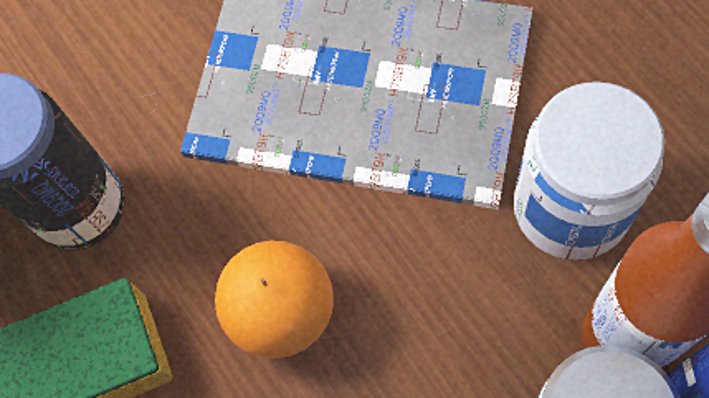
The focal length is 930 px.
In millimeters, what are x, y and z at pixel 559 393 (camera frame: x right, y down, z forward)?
(108, 103, 487)

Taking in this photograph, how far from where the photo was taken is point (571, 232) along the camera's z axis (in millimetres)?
572

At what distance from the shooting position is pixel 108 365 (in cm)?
58.3

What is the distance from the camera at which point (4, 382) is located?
58.4cm

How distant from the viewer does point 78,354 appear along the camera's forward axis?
587 millimetres

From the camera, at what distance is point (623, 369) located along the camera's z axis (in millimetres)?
489

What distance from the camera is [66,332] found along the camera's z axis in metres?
0.593

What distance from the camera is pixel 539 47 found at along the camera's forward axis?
68.6cm

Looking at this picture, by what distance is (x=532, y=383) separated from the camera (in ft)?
1.961

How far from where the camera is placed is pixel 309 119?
26.27 inches

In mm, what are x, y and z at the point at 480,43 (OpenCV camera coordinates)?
(91, -113, 679)

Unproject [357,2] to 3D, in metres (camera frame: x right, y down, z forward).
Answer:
(0.002, -0.146, 0.699)

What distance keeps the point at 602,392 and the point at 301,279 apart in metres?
0.191
